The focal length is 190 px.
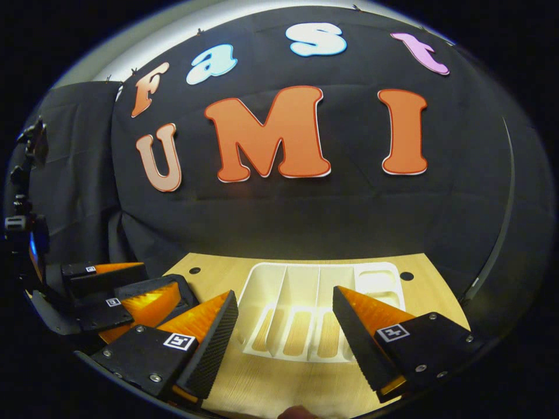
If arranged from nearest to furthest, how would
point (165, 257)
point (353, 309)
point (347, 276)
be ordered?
point (353, 309)
point (347, 276)
point (165, 257)

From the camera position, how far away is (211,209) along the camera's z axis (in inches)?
26.10

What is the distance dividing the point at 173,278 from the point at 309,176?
58.5 centimetres

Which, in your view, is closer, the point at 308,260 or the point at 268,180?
the point at 268,180

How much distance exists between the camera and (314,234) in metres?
0.624

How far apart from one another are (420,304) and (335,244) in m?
0.384

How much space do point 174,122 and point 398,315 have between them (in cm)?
77.1

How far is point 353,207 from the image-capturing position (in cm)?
54.6

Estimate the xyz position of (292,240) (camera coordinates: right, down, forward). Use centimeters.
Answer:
(4.7, 12.3, 65.6)

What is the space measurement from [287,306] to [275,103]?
2.090 feet

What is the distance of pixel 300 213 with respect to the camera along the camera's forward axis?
595 mm

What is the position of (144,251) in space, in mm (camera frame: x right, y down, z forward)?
(-802, 279, 871)

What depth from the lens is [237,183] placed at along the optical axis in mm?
585

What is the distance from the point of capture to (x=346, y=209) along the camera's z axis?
55.4cm

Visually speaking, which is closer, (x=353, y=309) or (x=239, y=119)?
(x=353, y=309)

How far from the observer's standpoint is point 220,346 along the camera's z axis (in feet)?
0.276

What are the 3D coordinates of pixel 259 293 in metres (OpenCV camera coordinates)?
(-0.051, 0.253, 0.451)

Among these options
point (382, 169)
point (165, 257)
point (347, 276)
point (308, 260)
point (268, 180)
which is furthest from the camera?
point (165, 257)

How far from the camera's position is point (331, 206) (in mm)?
560

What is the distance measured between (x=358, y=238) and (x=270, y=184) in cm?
36.0

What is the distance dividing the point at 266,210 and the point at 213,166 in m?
0.247

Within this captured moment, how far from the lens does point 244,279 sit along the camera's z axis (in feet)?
2.064

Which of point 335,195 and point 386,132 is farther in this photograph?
point 335,195
